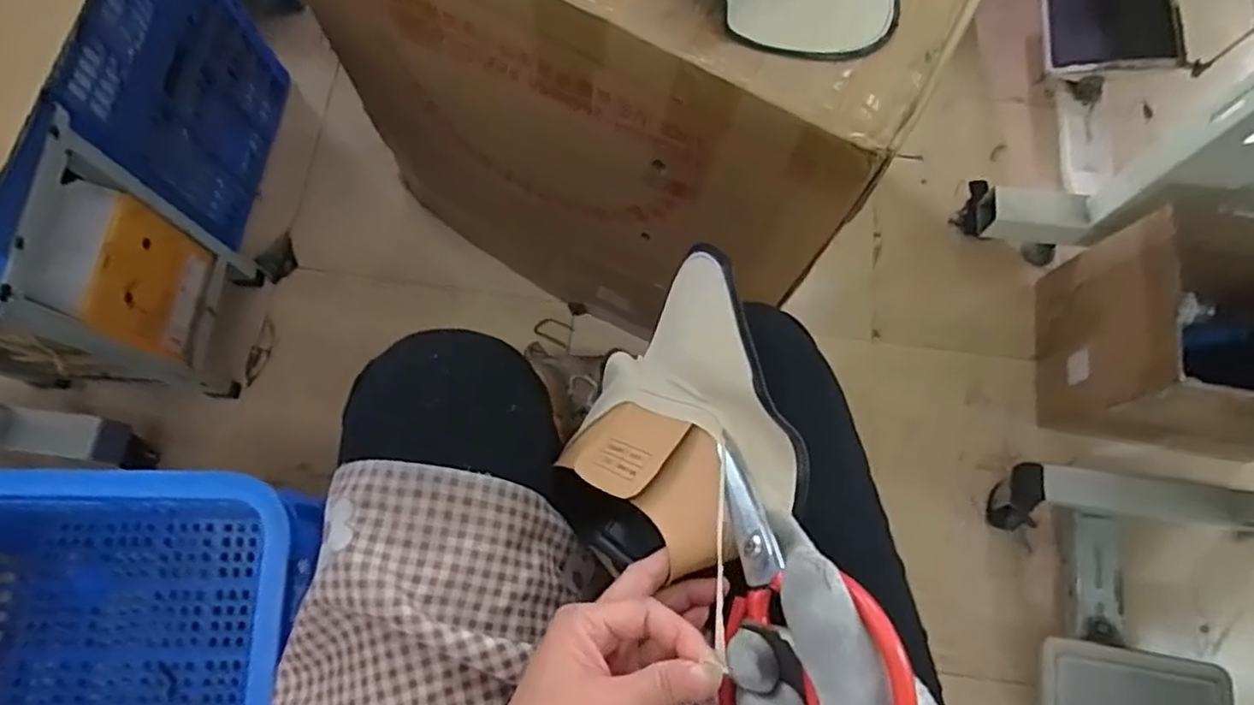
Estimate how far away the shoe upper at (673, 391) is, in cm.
41.7
